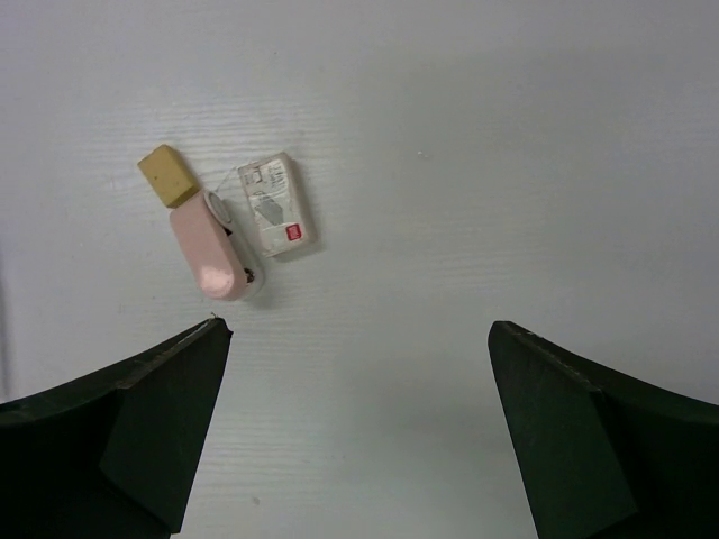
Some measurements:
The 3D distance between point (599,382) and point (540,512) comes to 4.1 cm.
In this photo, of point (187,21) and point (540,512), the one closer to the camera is point (540,512).
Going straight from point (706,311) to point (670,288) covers 2.4 cm.
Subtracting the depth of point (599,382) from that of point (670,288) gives 16.2 cm.
